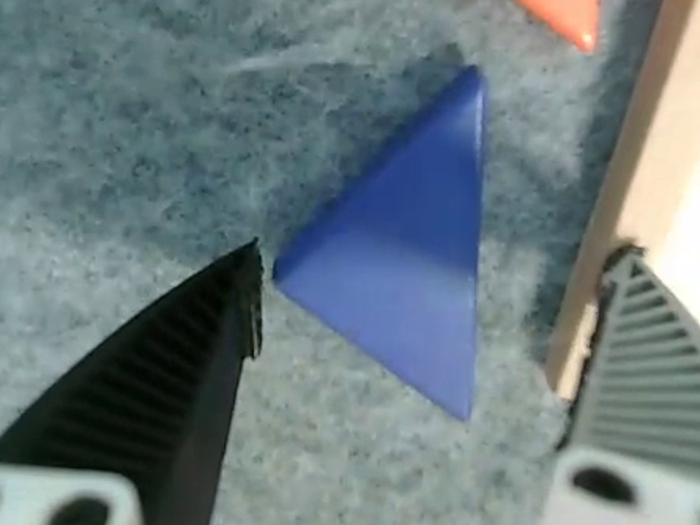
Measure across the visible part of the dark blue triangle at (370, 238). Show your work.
Real span ≈ 2.9 cm
Edge pixels: (296, 235), (477, 243)
Apparent span = √((477 - 296)² + (243 - 235)²) = 181 px
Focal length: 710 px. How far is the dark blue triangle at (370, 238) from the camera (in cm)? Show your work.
Depth = focal length · real span / apparent span = 710 · 2.9 / 181 = 11.4 cm
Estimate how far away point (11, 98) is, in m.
0.11
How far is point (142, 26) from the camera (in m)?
0.11
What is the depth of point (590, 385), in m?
0.09
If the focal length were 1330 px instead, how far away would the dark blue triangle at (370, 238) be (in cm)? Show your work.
Depth = focal length · real span / apparent span = 1330 · 2.9 / 181 = 21.3 cm
